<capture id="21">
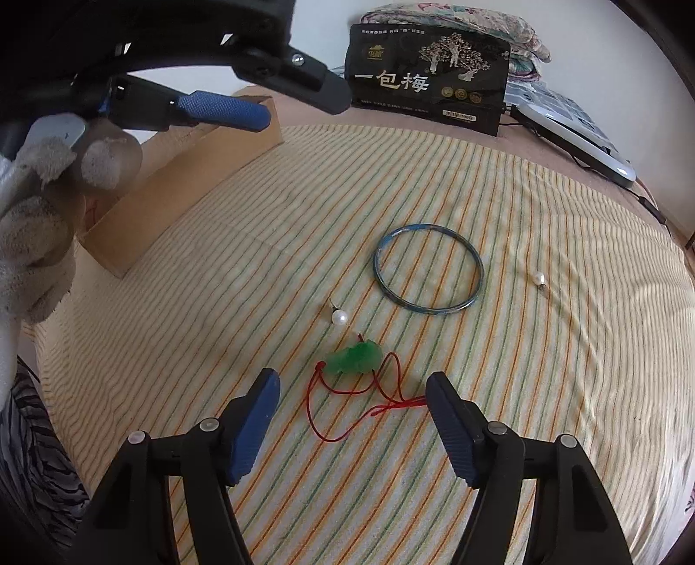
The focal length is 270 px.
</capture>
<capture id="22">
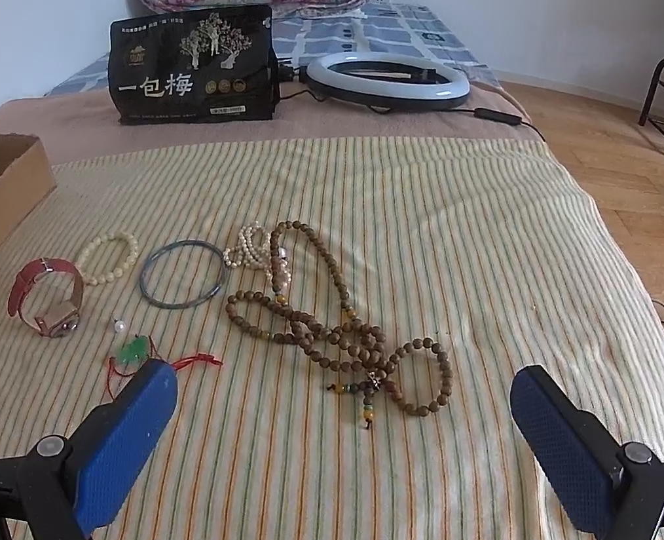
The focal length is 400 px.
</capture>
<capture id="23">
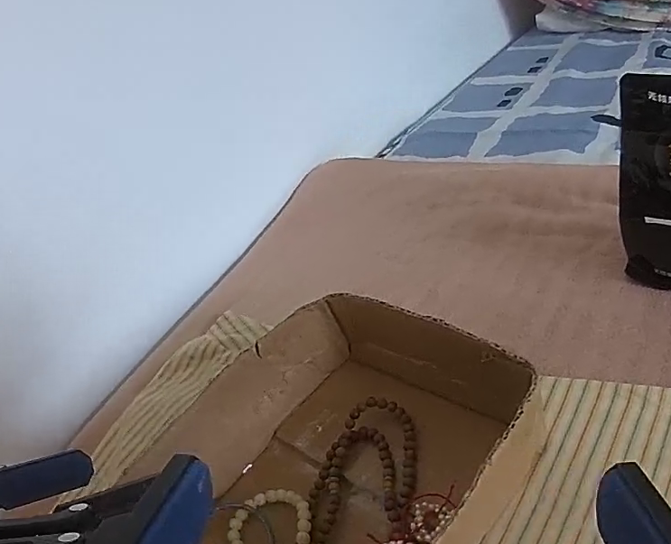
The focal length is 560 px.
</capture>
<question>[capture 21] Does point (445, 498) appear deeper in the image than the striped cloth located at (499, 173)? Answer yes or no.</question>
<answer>No.</answer>
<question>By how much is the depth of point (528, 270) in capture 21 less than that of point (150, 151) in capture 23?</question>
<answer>35.6 cm.</answer>
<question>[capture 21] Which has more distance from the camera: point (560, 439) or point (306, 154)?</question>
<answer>Point (306, 154).</answer>
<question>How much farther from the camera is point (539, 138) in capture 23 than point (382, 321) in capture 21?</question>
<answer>47.1 cm.</answer>
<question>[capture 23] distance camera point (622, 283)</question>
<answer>About 36.9 cm.</answer>
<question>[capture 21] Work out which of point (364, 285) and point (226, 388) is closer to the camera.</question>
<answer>Point (226, 388).</answer>
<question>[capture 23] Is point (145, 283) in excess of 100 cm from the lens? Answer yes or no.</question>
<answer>No.</answer>
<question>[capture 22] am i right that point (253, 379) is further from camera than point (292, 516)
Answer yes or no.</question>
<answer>Yes.</answer>
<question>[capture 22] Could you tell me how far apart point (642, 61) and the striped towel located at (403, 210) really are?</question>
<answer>About 204.2 cm.</answer>
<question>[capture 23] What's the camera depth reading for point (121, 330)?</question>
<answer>About 50.6 cm.</answer>
